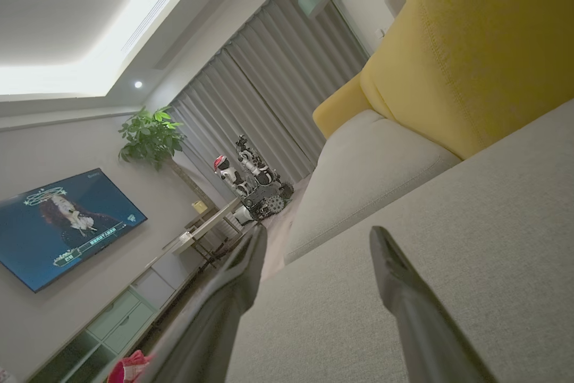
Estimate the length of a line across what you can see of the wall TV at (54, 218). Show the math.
True size ≈ 74.1 cm
Edge pixels: (35, 188), (82, 262)
Size in the image = √((82 − 35)² + (262 − 188)²) = 88 px
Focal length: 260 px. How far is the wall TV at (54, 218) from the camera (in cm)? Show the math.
Depth = focal length × true size ÷ size in the image = 260 × 74.1 ÷ 88 = 218.9 cm
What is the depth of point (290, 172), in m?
4.035
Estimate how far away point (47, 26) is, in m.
2.002
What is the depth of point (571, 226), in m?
0.217
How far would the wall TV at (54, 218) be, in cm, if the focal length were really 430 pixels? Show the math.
Depth = focal length × true size ÷ size in the image = 430 × 74.1 ÷ 88 = 362.1 cm
